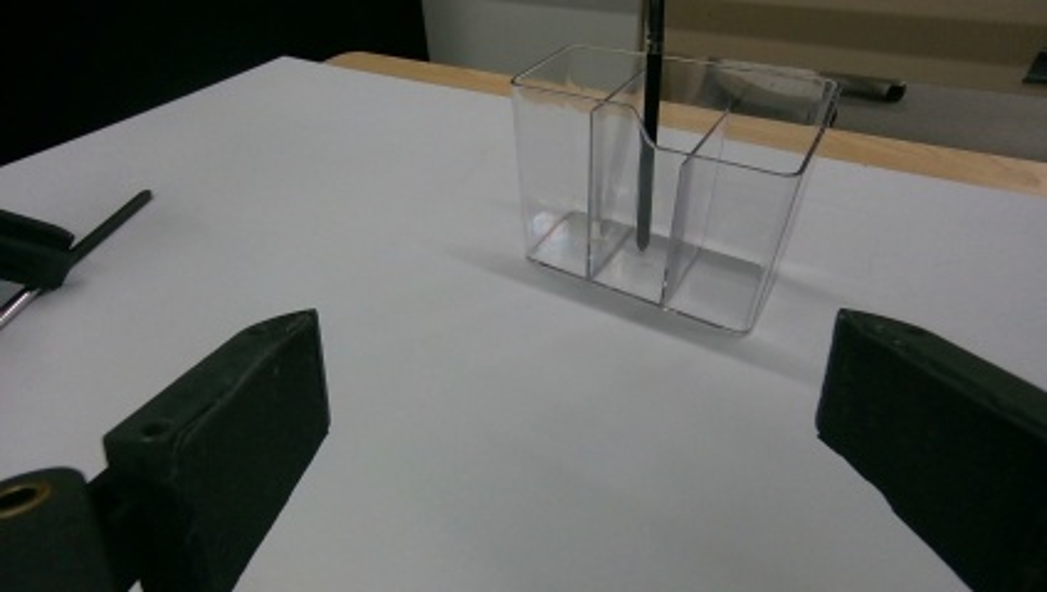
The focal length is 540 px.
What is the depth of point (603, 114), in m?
0.22
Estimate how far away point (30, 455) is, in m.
0.23
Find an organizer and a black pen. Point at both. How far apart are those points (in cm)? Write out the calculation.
Organizer: at (746, 112), depth ≈ 24.5 cm
Black pen: at (645, 166), depth ≈ 22.3 cm
Offset in the image plane ≈ 6.0 cm
Depth offset = 24.5 - 22.3 = 2.2 cm
Straight-line distance = √(offset in the image plane² + depth offset²) = √(6.0² + 2.2²) = 6.4 cm
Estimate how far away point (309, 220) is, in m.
0.35
